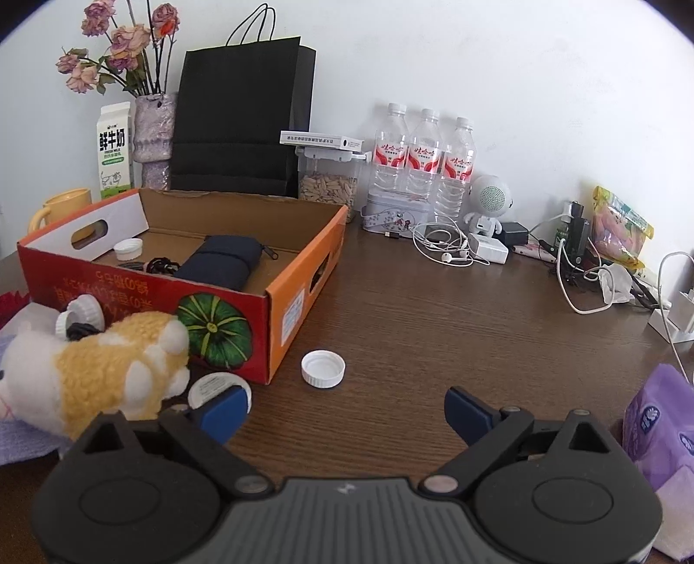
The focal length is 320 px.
If the image is split into two equal columns numbered 0 and 1 from the right, which holds the box at (172,224), column 0 or column 1? Answer: column 1
From the camera's own point of view, is the box at (172,224) toward its left or right? Answer: left
